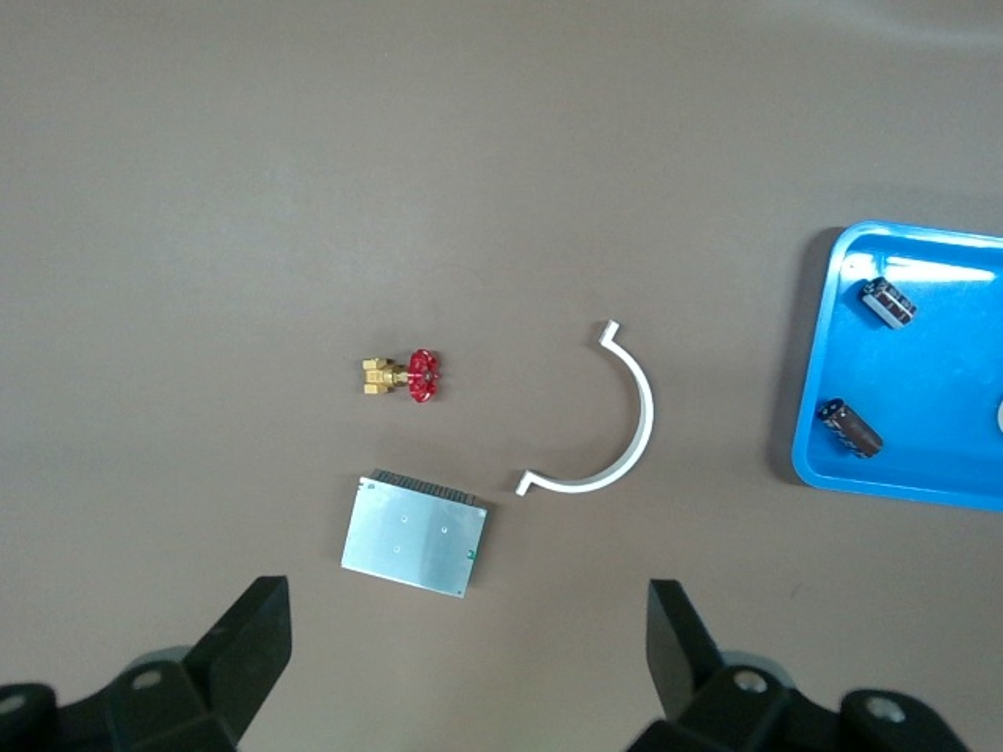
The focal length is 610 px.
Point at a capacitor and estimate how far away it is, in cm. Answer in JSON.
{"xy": [848, 426], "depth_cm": 59.3}
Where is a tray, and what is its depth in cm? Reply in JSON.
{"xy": [925, 379], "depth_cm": 61.4}
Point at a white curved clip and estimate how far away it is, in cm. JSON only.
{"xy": [597, 481], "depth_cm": 61.2}
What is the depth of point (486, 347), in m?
0.620
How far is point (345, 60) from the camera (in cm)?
58.5
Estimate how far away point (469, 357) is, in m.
0.622
